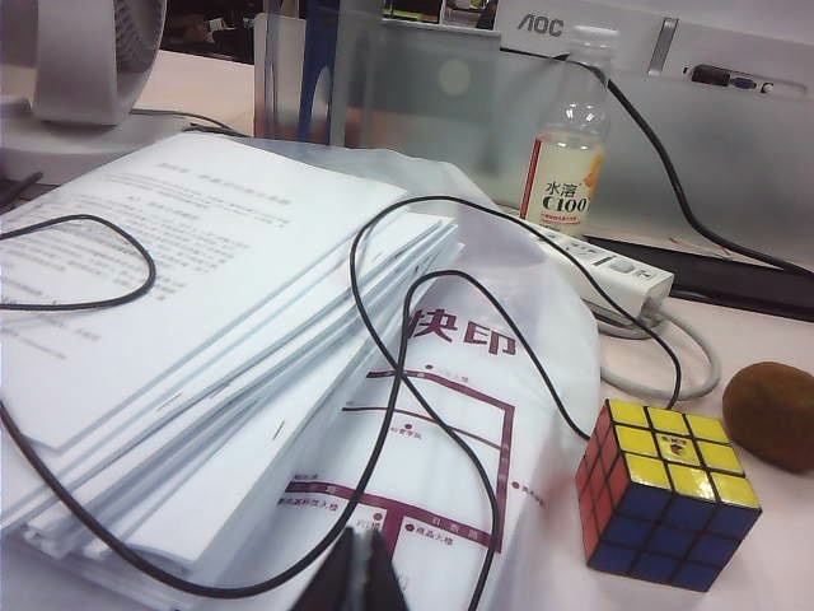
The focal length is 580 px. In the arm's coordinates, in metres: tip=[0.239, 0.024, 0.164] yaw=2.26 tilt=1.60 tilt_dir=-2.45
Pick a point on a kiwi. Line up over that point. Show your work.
Kiwi: pixel (770, 395)
Spot straight below the gripper: below the image
Gap right in the image ≈ 0.221 m
Gap up in the image ≈ 0.209 m
Image right, in the arm's axes = (cos(yaw), sin(yaw)) = (cos(2.26), sin(2.26)) = (-0.636, 0.772)
Image up, in the arm's axes = (-sin(yaw), cos(yaw)) = (-0.772, -0.636)
Move = gap right * image right + gap up * image up = 0.221 * (-0.636, 0.772) + 0.209 * (-0.772, -0.636) = (-0.302, 0.038) m
New position = tip + move = (0.239, 0.024) + (-0.302, 0.038) = (-0.063, 0.062) m
Distance to move = sqrt((-0.302)^2 + 0.038^2) = 0.304 m
Lined up already (within 0.02 m)? 0.304 >= 0.02, so no
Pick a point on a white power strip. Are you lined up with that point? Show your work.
White power strip: pixel (637, 285)
Spot straight below the gripper: below the image
Gap right in the image ≈ 0.182 m
Gap up in the image ≈ 0.328 m
Image right, in the arm's axes = (cos(yaw), sin(yaw)) = (cos(2.26), sin(2.26)) = (-0.636, 0.772)
Image up, in the arm's axes = (-sin(yaw), cos(yaw)) = (-0.772, -0.636)
Move = gap right * image right + gap up * image up = 0.182 * (-0.636, 0.772) + 0.328 * (-0.772, -0.636) = (-0.369, -0.068) m
New position = tip + move = (0.239, 0.024) + (-0.369, -0.068) = (-0.130, -0.044) m
Distance to move = sqrt((-0.369)^2 + (-0.068)^2) = 0.375 m
Lined up (within 0.02 m)? 0.375 >= 0.02, so no
